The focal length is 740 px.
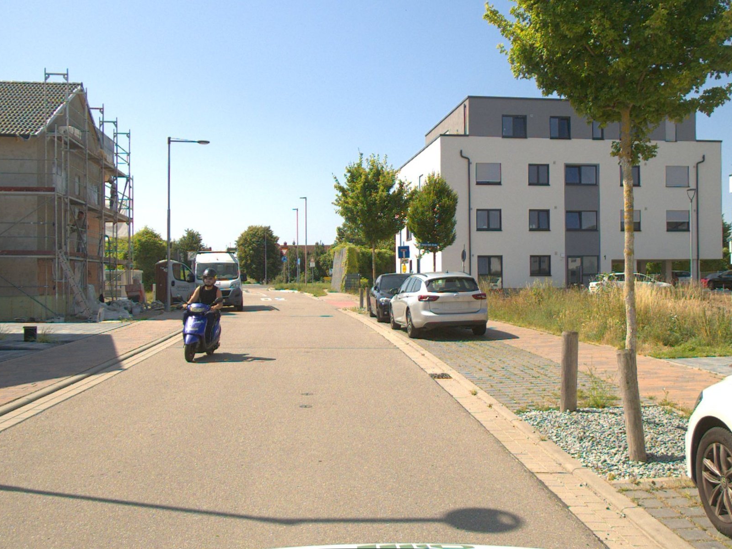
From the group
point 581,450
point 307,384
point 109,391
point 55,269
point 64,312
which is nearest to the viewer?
point 581,450

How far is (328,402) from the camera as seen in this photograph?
8.92 meters

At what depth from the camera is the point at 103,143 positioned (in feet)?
100

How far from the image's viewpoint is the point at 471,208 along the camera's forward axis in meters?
47.4

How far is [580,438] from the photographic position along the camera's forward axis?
6.67 meters

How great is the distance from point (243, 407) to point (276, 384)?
5.92 ft

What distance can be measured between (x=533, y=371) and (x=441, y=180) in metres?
36.4

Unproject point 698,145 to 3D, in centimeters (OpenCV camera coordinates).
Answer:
(2248, -832, 4960)

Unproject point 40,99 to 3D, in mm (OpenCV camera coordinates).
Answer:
(-12266, -6286, 28018)

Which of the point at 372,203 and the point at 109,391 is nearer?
the point at 109,391

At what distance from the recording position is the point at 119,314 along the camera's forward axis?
26.5 metres

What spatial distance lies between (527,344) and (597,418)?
26.4 ft

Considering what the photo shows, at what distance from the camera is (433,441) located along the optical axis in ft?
22.8

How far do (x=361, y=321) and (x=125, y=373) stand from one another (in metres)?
13.1

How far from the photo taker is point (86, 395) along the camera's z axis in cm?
945

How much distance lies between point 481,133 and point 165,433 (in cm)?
4260

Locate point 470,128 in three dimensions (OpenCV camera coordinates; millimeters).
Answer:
(6693, -8960, 47419)

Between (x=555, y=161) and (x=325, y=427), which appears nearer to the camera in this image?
(x=325, y=427)

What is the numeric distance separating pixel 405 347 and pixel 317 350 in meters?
1.93

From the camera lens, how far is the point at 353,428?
763cm

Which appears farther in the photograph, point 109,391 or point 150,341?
point 150,341

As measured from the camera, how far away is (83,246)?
94.0ft

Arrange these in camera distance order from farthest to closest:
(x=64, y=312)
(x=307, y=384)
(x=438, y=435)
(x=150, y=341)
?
(x=64, y=312), (x=150, y=341), (x=307, y=384), (x=438, y=435)
